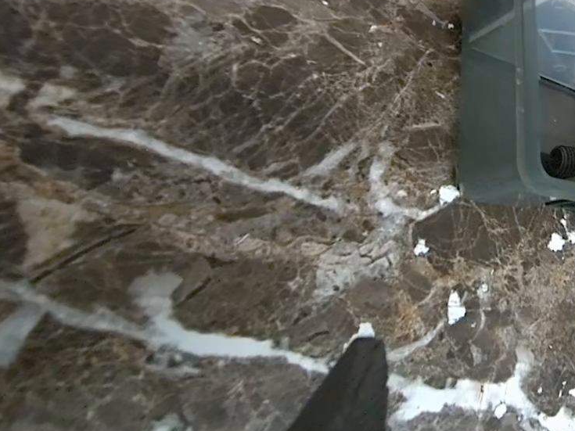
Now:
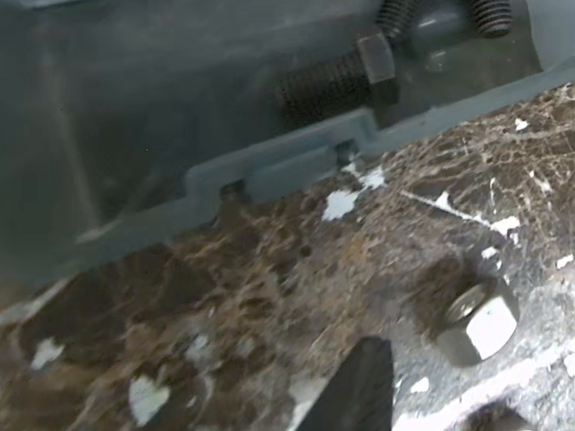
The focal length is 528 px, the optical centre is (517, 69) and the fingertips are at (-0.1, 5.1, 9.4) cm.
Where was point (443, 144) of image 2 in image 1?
out of view
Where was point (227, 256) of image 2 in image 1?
[505, 241]
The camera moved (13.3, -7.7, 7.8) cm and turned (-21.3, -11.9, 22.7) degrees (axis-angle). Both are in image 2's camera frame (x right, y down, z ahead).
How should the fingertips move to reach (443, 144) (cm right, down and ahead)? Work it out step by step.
Match in image 1: out of view, so can't triangulate
Depth ≈ 18.2 cm
Right of the camera ≈ -2.5 cm
Down from the camera ≈ 2.4 cm
From the fingertips = (right, down, depth) - fingertips = (-2.5, 2.4, 18.2) - (-0.1, 5.1, 9.4) = (-2.4, -2.7, 8.8) cm
Between the fingers? no
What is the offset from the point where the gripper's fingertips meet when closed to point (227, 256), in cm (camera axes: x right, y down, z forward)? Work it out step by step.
Match in image 1: (505, 241)
Lens distortion: small
Without the rotation = (505, 241) rotated by (21.3, 11.9, -22.7) degrees = (640, 15)
Disparity in x = 640 - 227 = 413 px
Pixels from centre = 640 - 517 = 123 px
Depth = (focal length · move right - pixels from centre · move ahead) / disparity = (528 · 13.3 - 123 · 7.8) / 413 = (7022.4 - 959.4) / 413 = 6063 / 413 = 14.7 cm
Right of the camera ≈ -8.1 cm
Down from the camera ≈ 4.9 cm
From the fingertips = (right, down, depth) - fingertips = (-8.1, 4.9, 14.7) - (-0.1, 5.1, 9.4) = (-8.0, -0.2, 5.3) cm
Between the fingers? no
